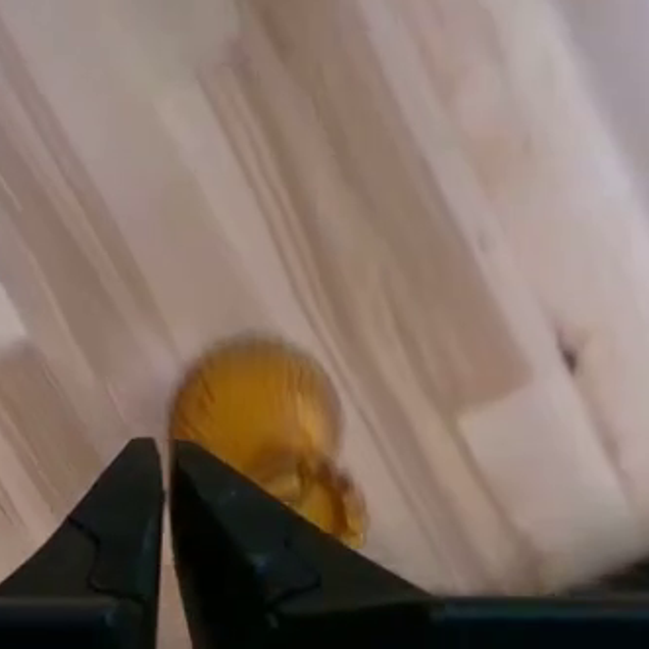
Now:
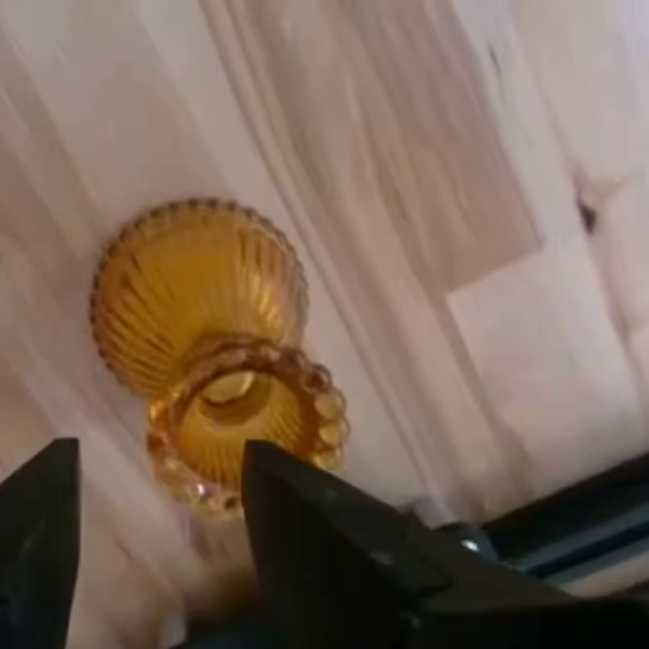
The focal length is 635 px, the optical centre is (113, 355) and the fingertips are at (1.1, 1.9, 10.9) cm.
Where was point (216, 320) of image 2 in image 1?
[272, 436]
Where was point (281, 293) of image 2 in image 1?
[319, 411]
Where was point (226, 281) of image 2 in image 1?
[278, 405]
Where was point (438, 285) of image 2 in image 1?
[449, 410]
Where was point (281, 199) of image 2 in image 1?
[318, 338]
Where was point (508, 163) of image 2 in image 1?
[499, 314]
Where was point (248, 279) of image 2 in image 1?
[294, 403]
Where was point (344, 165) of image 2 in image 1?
[367, 316]
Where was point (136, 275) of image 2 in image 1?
[208, 399]
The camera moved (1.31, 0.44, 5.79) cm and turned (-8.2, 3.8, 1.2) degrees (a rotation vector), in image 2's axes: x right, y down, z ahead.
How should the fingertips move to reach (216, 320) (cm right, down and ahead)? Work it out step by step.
Match in image 1: (272, 436)
Lens distortion: small
Without the rotation = (272, 436) rotated by (8.2, -3.8, -1.2) degrees = (228, 341)
Shift in y = 341 - 320 = 21 px
Pixels from centre = 341 - 355 = -14 px
Depth = (focal length · move down - pixels from centre · move ahead) / shift = (635 · 0.44 - (-14) · 5.79) / 21 = (279.4 - (-81.06)) / 21 = 360.46 / 21 = 17.2 cm
Right of the camera = (x - centre x) · depth / focal length = (216 - 113) · 17.2 / 635 = 2.8 cm
Down from the camera = (y - centre y) · depth / focal length = (320 - 355) · 17.2 / 635 = -0.9 cm
From the fingertips = (right, down, depth) - fingertips = (2.8, -0.9, 17.2) - (1.1, 1.9, 10.9) = (1.7, -2.8, 6.3) cm
Would closing now pinch that exact spot? no
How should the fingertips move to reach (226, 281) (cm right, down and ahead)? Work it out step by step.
Match in image 1: (278, 405)
Lens distortion: small
Without the rotation = (278, 405) rotated by (8.2, -3.8, -1.2) degrees = (234, 311)
Shift in y = 311 - 281 = 30 px
Pixels from centre = 311 - 355 = -44 px
Depth = (focal length · move down - pixels from centre · move ahead) / shift = (635 · 0.44 - (-44) · 5.79) / 30 = (279.4 - (-254.76)) / 30 = 534.16 / 30 = 17.8 cm
Right of the camera = (x - centre x) · depth / focal length = (226 - 113) · 17.8 / 635 = 3.2 cm
Down from the camera = (y - centre y) · depth / focal length = (281 - 355) · 17.8 / 635 = -2.1 cm
From the fingertips = (right, down, depth) - fingertips = (3.2, -2.1, 17.8) - (1.1, 1.9, 10.9) = (2.1, -4.0, 6.9) cm
Would closing now pinch that exact spot? no
